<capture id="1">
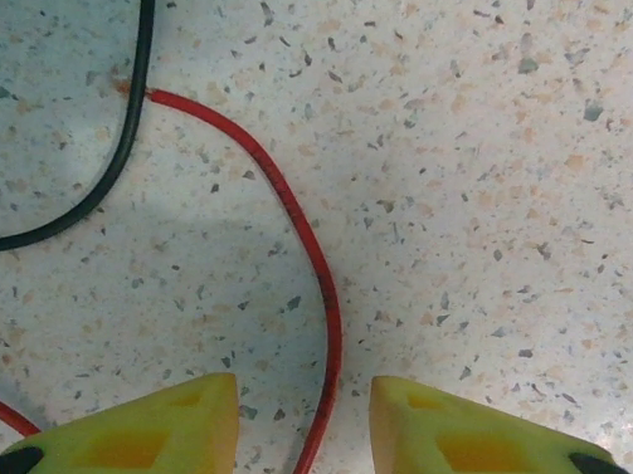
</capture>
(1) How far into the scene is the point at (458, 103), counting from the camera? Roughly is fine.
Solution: About 11 cm.
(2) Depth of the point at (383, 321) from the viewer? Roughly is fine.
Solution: I'd estimate 11 cm.
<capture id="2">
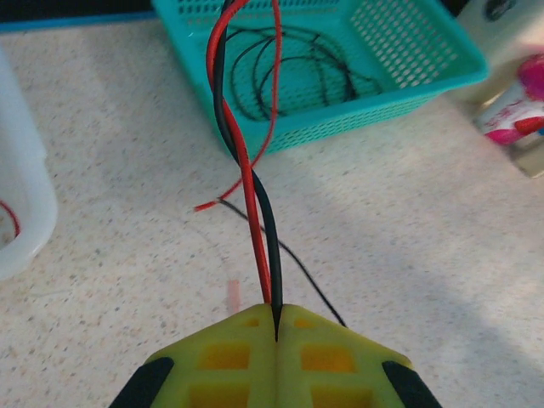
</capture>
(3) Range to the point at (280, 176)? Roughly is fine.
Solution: I'd say 37 cm.
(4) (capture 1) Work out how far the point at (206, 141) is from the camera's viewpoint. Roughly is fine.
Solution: Roughly 11 cm from the viewpoint.
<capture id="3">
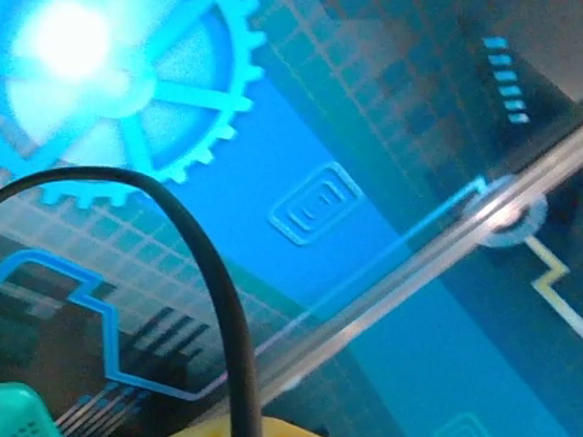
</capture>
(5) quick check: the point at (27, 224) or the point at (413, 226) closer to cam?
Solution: The point at (27, 224) sits closer.
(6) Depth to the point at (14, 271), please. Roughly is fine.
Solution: The camera is 57 cm from the point at (14, 271).
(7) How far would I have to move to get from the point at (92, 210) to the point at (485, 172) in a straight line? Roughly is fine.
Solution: It's about 59 cm.
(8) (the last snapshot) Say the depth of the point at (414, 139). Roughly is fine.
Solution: Somewhere near 74 cm.
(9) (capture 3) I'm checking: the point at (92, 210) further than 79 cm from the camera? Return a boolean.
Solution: False
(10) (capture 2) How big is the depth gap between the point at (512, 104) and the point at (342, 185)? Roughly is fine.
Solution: About 6 cm.
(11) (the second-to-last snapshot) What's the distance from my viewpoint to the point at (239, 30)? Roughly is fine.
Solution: Looks like 44 cm.
